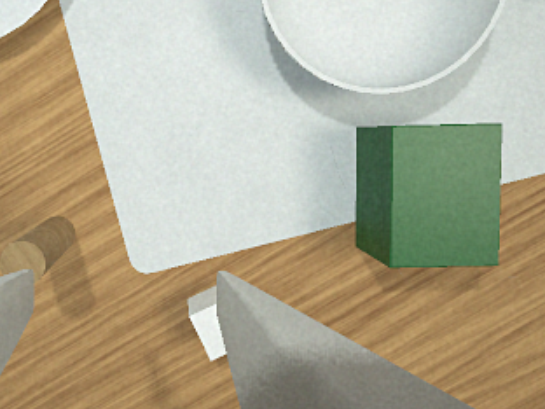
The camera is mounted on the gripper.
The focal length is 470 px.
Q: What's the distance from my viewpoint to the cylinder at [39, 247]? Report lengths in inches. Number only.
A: 9.0
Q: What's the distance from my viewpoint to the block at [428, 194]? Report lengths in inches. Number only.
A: 11.6
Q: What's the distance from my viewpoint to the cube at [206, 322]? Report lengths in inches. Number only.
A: 11.8
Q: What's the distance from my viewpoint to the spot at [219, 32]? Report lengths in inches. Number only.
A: 12.0
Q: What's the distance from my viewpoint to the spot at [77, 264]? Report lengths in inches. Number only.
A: 12.1
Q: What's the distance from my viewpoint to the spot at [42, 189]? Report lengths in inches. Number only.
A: 11.6
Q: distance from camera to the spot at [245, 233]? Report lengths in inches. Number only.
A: 13.0
